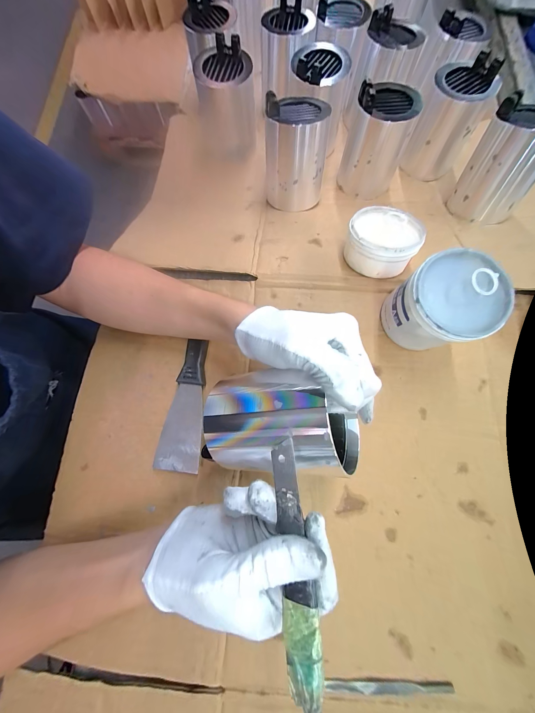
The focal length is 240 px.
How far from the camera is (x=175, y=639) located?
8.99 inches

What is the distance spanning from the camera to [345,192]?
0.423 meters

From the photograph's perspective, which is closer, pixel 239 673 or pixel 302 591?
pixel 302 591

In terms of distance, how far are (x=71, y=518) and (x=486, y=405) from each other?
47.1 centimetres

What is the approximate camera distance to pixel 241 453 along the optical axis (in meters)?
0.201

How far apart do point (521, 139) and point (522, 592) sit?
1.631ft

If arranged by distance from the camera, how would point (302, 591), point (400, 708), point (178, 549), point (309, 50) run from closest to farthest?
1. point (302, 591)
2. point (178, 549)
3. point (400, 708)
4. point (309, 50)

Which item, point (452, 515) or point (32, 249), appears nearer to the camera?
point (32, 249)

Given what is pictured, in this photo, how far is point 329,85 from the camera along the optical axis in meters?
0.355

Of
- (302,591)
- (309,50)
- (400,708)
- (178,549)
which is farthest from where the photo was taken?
(309,50)

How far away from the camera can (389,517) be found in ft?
0.819

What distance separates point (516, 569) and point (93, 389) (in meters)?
0.491

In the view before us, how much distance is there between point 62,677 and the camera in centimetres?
22.7

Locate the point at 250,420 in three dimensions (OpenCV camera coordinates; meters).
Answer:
(-0.014, 0.054, 0.205)

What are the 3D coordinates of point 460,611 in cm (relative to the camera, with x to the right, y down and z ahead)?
(17.9, 23.6, 22.5)

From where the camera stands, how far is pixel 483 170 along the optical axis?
33.8 centimetres

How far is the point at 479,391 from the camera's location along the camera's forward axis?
0.279 metres

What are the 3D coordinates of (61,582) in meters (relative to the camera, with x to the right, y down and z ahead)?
(-0.165, 0.181, 0.195)

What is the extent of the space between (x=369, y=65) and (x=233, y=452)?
1.988 feet

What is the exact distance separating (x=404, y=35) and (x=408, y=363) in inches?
20.15

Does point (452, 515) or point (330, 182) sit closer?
point (452, 515)

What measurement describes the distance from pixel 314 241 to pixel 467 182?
0.818 feet

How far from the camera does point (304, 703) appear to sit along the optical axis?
0.132 m
